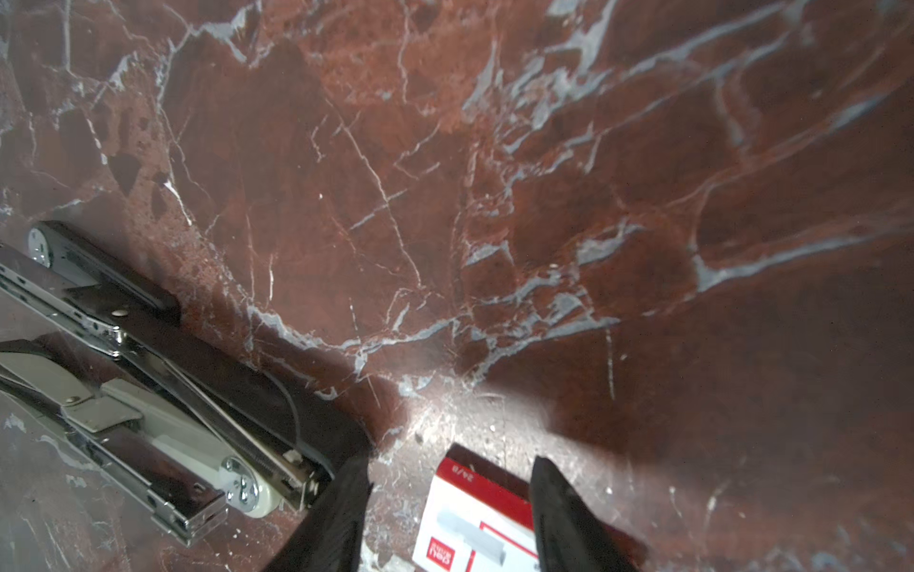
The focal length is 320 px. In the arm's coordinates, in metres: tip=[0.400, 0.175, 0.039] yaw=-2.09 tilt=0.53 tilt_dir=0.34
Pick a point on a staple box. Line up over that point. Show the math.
Staple box: pixel (475, 520)
Spot straight below the gripper: (473, 423)
Offset right in the image ≈ 0.004 m
Offset up in the image ≈ -0.029 m
Image right, in the arm's axes = (cos(yaw), sin(yaw)) = (cos(-2.09), sin(-2.09)) = (-0.496, -0.868)
Image up, in the arm's axes = (-sin(yaw), cos(yaw)) = (0.868, -0.496)
Move = offset right * image right + offset up * image up = 0.004 * (-0.496, -0.868) + (-0.029) * (0.868, -0.496) = (-0.027, 0.011) m
Target = tip + move = (0.400, 0.175) + (-0.027, 0.011) = (0.373, 0.186) m
Distance to move = sqrt((-0.027)^2 + 0.011^2) = 0.029 m
Lined up before the move (within 0.02 m)? 0.029 >= 0.02, so no
